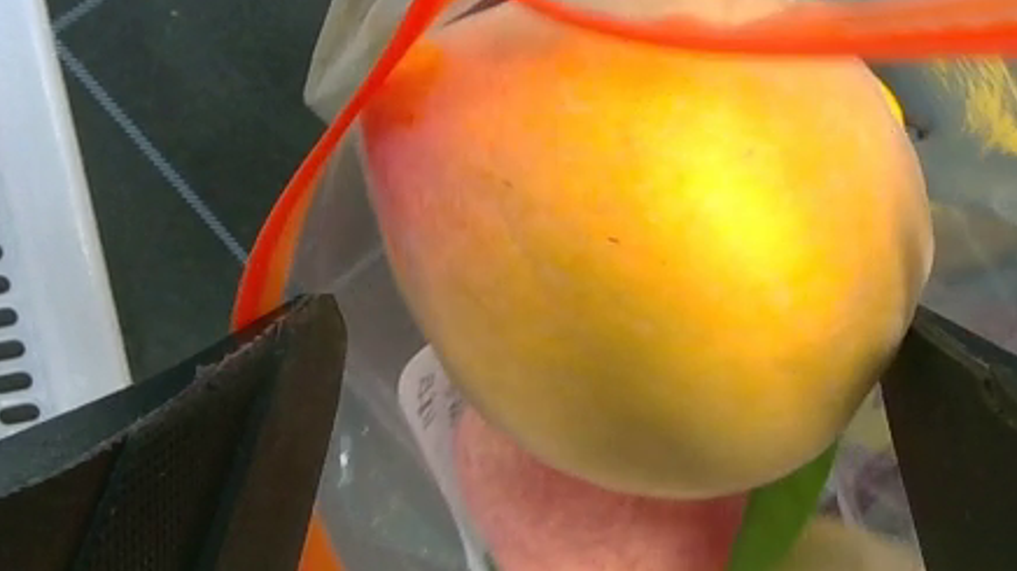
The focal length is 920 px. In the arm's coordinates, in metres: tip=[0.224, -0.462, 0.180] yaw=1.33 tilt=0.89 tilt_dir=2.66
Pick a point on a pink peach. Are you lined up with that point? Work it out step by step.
Pink peach: at (584, 569)
Where the gripper would land if lowered vertically: (611, 324)
Offset right in the image ~ -0.005 m
Offset up in the image ~ -0.040 m
Image right, in the arm's axes = (cos(yaw), sin(yaw)) = (cos(1.33), sin(1.33)) = (0.238, 0.971)
Image up, in the arm's axes = (-sin(yaw), cos(yaw)) = (-0.971, 0.238)
Move = offset right * image right + offset up * image up = -0.005 * (0.238, 0.971) + (-0.040) * (-0.971, 0.238) = (0.038, -0.014) m
Target = tip + move = (0.224, -0.462) + (0.038, -0.014) = (0.262, -0.476) m
Distance to move = sqrt(0.038**2 + (-0.014)**2) = 0.040 m
Lined up (within 0.02 m)? 0.040 >= 0.02, so no
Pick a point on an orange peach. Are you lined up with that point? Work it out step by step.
Orange peach: at (654, 252)
Where the gripper would land if lowered vertically: (611, 324)
Offset right in the image ~ -0.006 m, after correcting for the viewing angle (in raw pixels, the point is right of the landing spot)
Offset up in the image ~ 0.014 m
Image right, in the arm's axes = (cos(yaw), sin(yaw)) = (cos(1.33), sin(1.33)) = (0.238, 0.971)
Image up, in the arm's axes = (-sin(yaw), cos(yaw)) = (-0.971, 0.238)
Move = offset right * image right + offset up * image up = -0.006 * (0.238, 0.971) + 0.014 * (-0.971, 0.238) = (-0.015, -0.002) m
Target = tip + move = (0.224, -0.462) + (-0.015, -0.002) = (0.209, -0.464) m
Distance to move = sqrt((-0.015)**2 + (-0.002)**2) = 0.015 m
Lined up (within 0.02 m)? 0.015 < 0.02, so yes
